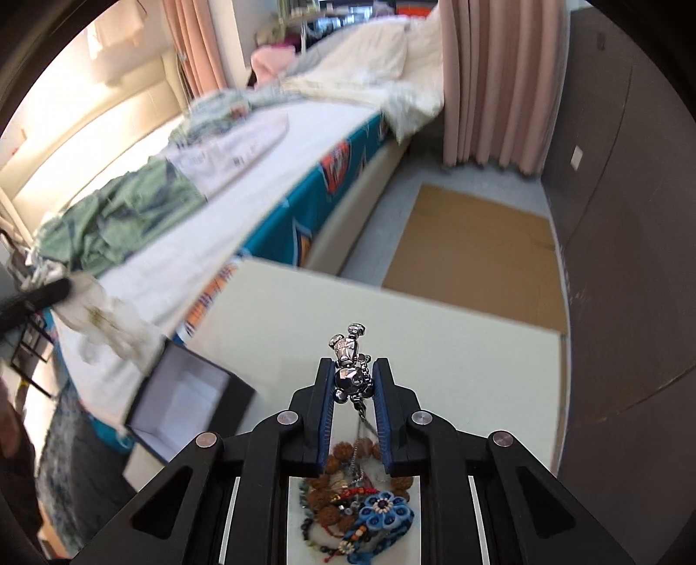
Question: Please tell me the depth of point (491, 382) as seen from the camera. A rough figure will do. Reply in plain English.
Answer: Roughly 10 inches from the viewpoint.

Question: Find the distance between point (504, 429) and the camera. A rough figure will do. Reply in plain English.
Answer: It's 8 inches away.

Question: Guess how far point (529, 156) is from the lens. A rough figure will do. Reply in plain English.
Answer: About 43 inches.

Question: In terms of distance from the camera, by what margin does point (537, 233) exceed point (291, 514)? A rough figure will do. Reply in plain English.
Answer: 31 inches more distance.

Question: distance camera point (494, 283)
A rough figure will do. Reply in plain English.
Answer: Somewhere near 34 inches.

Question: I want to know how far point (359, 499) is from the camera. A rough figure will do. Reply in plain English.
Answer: The depth is 7 inches.

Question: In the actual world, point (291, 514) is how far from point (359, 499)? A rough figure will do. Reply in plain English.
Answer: Around 3 inches.

